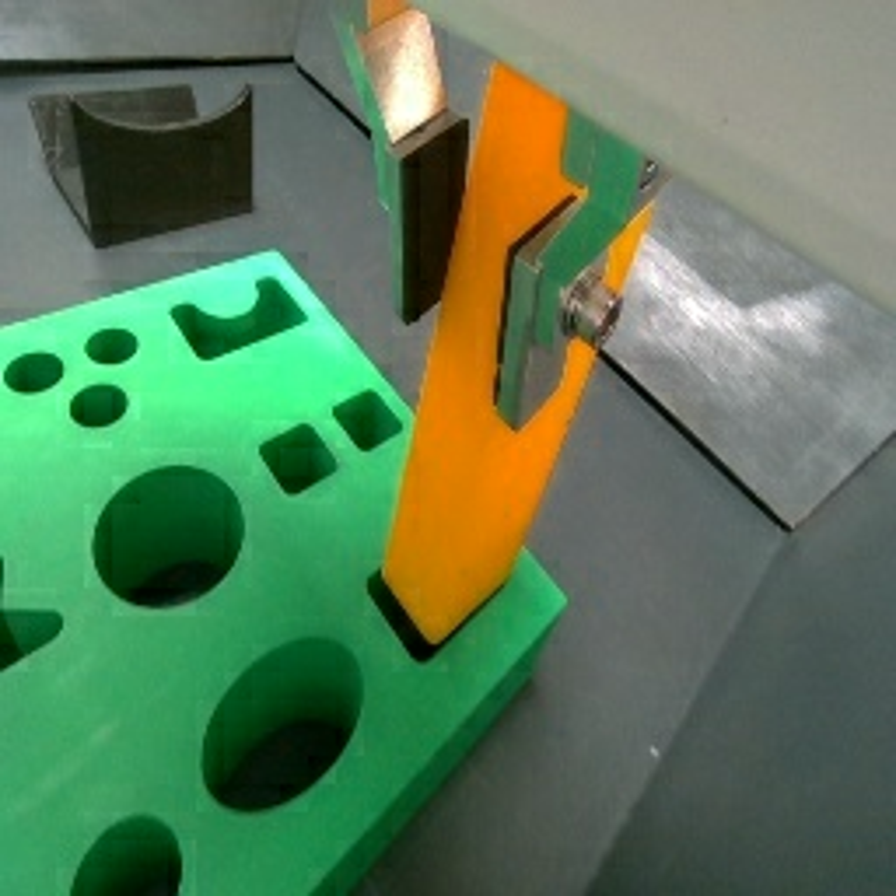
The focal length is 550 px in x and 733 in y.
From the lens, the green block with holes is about 18 centimetres away.
